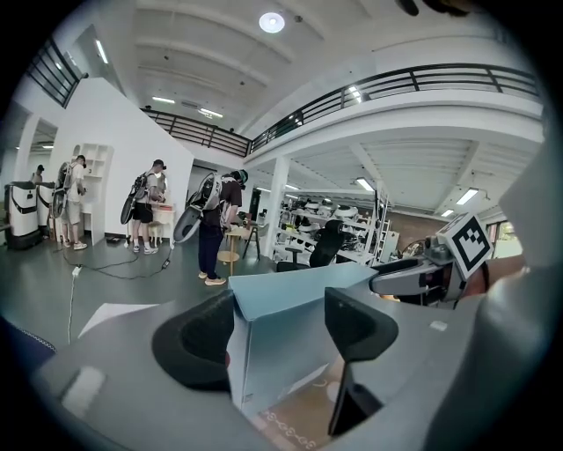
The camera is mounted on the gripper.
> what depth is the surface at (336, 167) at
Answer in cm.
That's 342.1 cm.
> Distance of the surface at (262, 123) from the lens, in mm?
About 5770 mm.
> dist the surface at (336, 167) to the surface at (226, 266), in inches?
Around 143.5 in.
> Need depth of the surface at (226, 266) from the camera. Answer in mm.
About 2159 mm.
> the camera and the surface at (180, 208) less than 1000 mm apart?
No
